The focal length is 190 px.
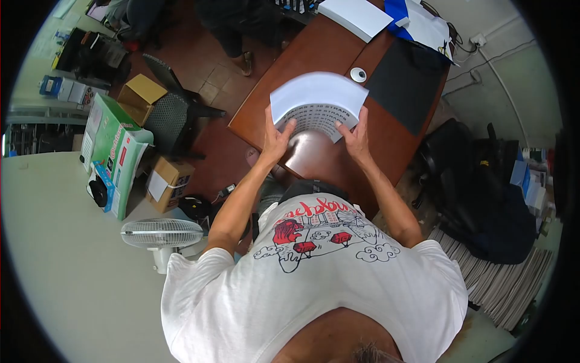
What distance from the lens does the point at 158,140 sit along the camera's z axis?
3.555ft

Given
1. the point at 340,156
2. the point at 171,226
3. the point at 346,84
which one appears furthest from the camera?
the point at 171,226

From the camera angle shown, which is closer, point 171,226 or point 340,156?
point 340,156

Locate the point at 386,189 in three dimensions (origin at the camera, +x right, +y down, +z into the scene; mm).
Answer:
(255, 34, 410)

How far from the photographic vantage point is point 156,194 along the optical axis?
130.3cm

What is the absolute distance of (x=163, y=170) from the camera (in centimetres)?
125.6

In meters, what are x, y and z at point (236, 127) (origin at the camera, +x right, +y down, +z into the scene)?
(-0.181, -0.187, 0.679)

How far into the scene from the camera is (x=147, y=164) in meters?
1.209

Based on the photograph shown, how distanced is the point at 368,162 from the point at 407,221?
182 millimetres

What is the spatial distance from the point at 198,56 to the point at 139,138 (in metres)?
1.054

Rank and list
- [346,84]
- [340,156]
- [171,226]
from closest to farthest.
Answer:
[346,84]
[340,156]
[171,226]

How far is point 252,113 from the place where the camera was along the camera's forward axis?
677mm

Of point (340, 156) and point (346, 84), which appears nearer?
point (346, 84)

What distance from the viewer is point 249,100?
0.679m

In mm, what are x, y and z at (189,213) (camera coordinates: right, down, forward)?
(-799, 322, 1414)

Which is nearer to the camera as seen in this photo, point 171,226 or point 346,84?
point 346,84

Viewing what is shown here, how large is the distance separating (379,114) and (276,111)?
48.1cm

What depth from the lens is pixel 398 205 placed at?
0.393m

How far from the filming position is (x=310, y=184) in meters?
0.587

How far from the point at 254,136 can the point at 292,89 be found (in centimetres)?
35.6

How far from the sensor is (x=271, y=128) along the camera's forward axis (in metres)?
0.427

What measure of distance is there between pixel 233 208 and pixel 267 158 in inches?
5.62

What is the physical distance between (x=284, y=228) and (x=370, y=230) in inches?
5.99
